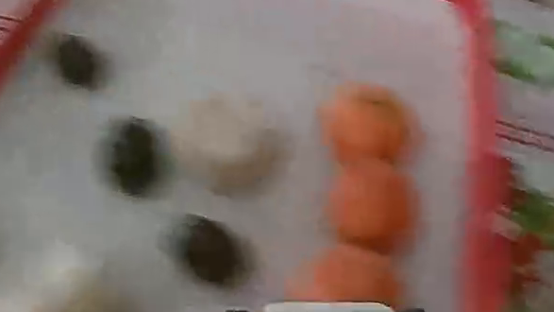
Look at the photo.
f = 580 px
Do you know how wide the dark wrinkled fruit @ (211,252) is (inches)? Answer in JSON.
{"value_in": 1.1}

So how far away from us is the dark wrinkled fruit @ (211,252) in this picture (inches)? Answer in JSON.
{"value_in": 7.3}

